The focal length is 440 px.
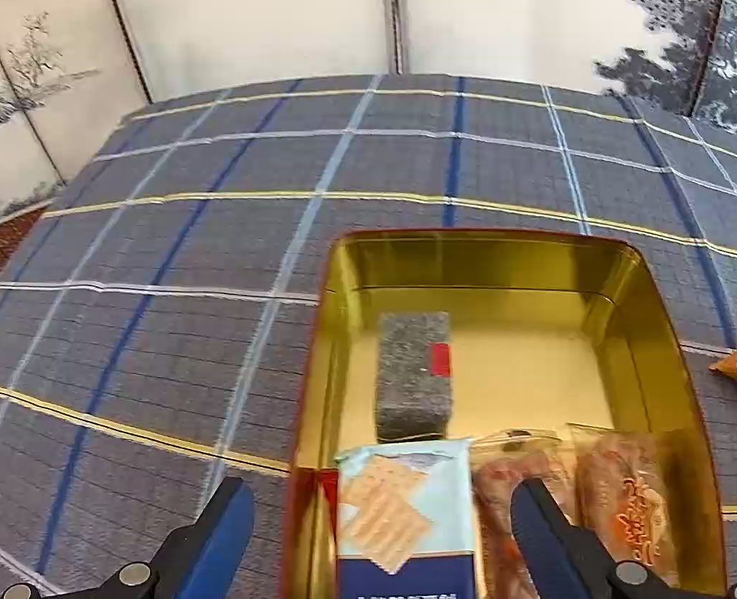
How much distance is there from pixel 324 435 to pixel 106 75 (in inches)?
36.51

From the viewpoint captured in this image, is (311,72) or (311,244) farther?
(311,72)

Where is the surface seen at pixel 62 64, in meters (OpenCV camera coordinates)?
(-0.678, -0.563, 0.712)

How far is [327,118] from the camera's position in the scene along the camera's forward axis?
0.448m

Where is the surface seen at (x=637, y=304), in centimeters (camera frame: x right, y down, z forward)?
(15.3, -0.2, 21.9)

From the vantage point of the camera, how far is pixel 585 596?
5.9 centimetres

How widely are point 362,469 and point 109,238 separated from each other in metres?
0.328

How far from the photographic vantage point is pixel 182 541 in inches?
2.99

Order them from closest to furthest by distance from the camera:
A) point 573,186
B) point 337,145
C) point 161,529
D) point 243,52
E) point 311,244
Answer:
point 161,529 → point 311,244 → point 573,186 → point 337,145 → point 243,52

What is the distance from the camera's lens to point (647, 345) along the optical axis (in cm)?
20.7

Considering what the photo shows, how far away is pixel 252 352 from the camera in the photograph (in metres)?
0.255

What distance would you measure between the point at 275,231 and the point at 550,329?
20.6cm

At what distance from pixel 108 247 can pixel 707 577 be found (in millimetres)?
472

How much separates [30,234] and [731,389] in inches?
26.24

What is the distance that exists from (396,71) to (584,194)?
0.471m

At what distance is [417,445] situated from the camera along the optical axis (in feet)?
0.579

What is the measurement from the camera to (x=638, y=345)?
0.218 meters

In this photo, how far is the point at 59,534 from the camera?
7.30 inches

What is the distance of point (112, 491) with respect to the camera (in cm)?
20.2

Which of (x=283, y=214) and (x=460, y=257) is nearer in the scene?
(x=460, y=257)

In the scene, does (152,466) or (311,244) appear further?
(311,244)

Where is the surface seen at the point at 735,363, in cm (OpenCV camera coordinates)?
(22.4, 2.8, 20.0)

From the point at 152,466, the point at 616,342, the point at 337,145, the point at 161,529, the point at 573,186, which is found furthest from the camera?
the point at 337,145
